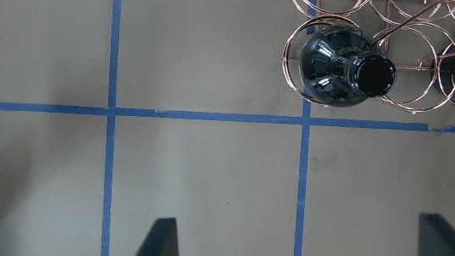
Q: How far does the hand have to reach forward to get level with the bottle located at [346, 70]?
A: 10.1 cm
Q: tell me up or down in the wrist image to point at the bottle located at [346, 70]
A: up
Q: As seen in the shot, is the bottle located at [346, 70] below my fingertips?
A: no
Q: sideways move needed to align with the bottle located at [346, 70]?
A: 4.0 cm right
